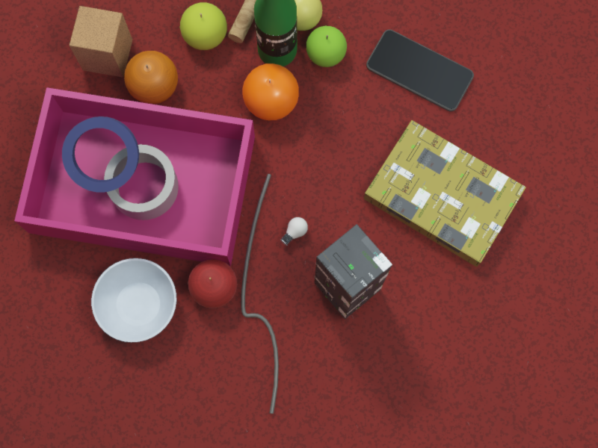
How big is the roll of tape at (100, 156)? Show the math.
Actual size ≈ 10.5 cm
Edges: (100, 116), (100, 192)
Size in pixels = 192 - 116 = 76 px
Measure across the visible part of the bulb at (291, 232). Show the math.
Actual size ≈ 4.5 cm
Edges: (282, 242), (304, 220)
Size in pixels = √((304 - 282)² + (242 - 220)²) = 31 px
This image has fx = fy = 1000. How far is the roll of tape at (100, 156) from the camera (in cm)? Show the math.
Depth = focal length × actual size / size in pixels = 1000 × 10.5 / 76 = 138.2 cm
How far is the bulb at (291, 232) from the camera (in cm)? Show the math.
Depth = focal length × actual size / size in pixels = 1000 × 4.5 / 31 = 145.2 cm
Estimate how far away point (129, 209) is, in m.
1.410
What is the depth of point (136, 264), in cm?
141.2
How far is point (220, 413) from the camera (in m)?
1.393
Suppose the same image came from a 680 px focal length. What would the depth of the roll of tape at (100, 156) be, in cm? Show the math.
Depth = focal length × actual size / size in pixels = 680 × 10.5 / 76 = 93.9 cm
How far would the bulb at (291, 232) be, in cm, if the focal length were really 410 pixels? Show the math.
Depth = focal length × actual size / size in pixels = 410 × 4.5 / 31 = 59.5 cm
